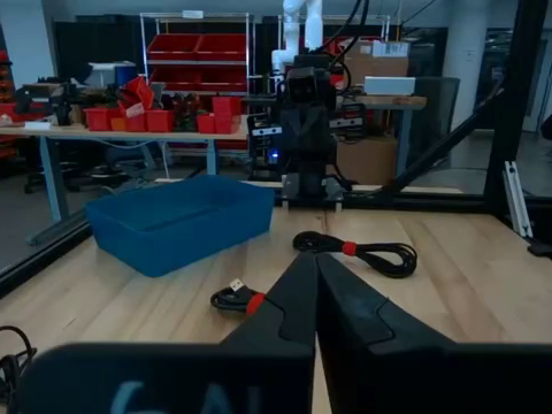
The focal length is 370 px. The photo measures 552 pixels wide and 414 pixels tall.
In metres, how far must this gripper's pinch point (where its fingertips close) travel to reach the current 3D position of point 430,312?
0.37

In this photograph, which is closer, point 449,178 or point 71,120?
point 71,120

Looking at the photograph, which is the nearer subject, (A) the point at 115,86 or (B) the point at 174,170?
(A) the point at 115,86

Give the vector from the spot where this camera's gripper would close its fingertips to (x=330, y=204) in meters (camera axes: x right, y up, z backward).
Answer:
(0.100, 0.026, -0.656)

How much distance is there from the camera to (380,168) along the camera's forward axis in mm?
2454

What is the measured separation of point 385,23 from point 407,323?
4.74 meters

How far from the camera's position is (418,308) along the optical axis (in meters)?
0.43

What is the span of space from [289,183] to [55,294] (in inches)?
18.19

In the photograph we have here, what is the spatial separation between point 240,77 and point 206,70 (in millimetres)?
402

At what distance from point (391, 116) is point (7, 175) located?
4.35 meters

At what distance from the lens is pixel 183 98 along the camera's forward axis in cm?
243.8

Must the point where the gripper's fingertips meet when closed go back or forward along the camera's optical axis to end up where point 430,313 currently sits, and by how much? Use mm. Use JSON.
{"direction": "forward", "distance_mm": 314}

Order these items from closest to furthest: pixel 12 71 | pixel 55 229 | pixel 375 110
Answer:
1. pixel 375 110
2. pixel 55 229
3. pixel 12 71

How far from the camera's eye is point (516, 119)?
2.247 feet

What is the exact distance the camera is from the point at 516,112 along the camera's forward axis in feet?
2.23

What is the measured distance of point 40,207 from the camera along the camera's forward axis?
3498 millimetres

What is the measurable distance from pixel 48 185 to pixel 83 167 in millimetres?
975

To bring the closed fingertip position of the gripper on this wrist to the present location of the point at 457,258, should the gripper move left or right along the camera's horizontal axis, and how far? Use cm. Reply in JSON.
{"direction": "right", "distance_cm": 26.3}

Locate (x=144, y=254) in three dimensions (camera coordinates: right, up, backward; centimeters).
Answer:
(-16.9, -6.1, -48.2)

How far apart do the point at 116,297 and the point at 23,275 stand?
0.457ft

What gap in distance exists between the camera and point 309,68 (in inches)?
23.49

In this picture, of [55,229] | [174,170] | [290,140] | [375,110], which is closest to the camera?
[290,140]

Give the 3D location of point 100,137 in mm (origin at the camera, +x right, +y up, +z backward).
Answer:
(-1116, 443, -2397)

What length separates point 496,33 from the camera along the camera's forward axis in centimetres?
428.9

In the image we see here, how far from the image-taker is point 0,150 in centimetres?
429.5

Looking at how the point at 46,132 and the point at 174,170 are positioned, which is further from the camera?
the point at 174,170

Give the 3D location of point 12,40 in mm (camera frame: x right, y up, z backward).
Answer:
(-3179, 2004, -4550)
